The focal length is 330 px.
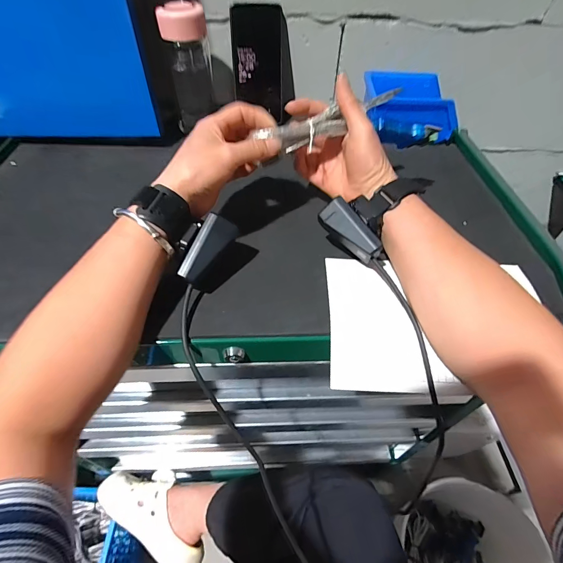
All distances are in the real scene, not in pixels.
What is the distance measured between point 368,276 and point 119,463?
2.361 ft

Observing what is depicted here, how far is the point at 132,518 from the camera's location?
63.3 centimetres

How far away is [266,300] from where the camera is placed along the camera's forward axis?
12.98 inches

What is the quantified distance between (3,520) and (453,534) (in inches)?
38.06

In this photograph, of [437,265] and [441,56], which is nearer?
[437,265]

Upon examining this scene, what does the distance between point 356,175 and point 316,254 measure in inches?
3.66

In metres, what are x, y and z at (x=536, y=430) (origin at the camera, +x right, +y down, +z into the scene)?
(0.167, 0.098, 0.216)

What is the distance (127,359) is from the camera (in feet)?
0.89

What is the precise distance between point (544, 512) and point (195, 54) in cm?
60.8

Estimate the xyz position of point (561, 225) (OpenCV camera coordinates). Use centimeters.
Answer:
(66.4, -13.3, 78.3)

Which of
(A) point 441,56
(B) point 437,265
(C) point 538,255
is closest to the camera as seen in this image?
(B) point 437,265

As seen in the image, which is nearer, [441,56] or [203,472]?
[441,56]

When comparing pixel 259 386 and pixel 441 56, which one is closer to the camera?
pixel 259 386

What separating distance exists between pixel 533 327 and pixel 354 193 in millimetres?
204

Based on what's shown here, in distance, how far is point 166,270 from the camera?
0.30 meters

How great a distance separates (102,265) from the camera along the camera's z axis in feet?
0.86

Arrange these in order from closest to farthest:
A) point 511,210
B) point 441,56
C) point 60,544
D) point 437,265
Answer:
point 60,544, point 437,265, point 511,210, point 441,56

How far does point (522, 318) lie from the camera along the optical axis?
0.25 metres

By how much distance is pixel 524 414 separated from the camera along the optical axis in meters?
0.23

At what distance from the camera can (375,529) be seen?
1.294 ft

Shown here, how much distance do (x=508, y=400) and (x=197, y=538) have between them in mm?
629

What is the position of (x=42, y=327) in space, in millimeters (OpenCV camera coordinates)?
(-167, 32, 231)

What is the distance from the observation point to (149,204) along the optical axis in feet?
0.91
